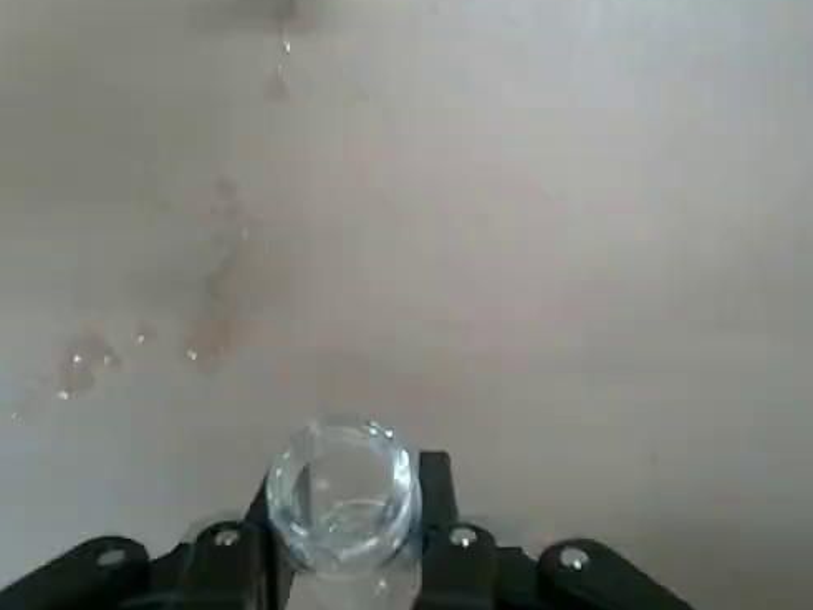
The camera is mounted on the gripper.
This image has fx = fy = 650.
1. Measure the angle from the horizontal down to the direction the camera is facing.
82°.
